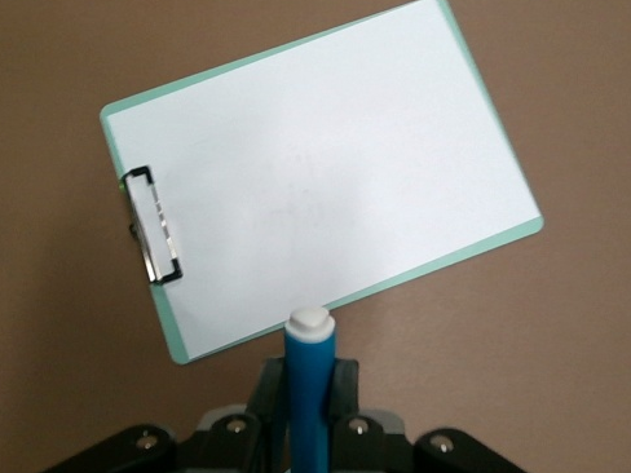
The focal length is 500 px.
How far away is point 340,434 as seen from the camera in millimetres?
117

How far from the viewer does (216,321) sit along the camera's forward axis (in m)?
0.39

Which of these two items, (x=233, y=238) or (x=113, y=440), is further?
(x=233, y=238)

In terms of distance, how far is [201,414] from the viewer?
15.27 inches

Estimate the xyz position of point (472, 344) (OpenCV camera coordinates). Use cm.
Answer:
(12.1, 8.3, 38.3)

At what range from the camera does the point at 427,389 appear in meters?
0.38

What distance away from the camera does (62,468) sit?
0.11 m

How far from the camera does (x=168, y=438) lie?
11.6 cm

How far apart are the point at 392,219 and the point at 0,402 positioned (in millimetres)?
330

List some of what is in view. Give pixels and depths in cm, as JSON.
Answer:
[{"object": "marker", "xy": [310, 403], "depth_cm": 15.5}]

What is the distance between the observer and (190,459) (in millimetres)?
114

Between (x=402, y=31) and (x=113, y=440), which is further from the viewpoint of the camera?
(x=402, y=31)

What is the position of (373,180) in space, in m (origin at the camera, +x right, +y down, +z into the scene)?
(0.047, -0.046, 0.402)

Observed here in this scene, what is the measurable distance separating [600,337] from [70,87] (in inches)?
18.80

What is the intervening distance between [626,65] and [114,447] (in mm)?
467

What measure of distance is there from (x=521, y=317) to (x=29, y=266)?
390 millimetres

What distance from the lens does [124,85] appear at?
1.395 feet

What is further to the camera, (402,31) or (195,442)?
(402,31)
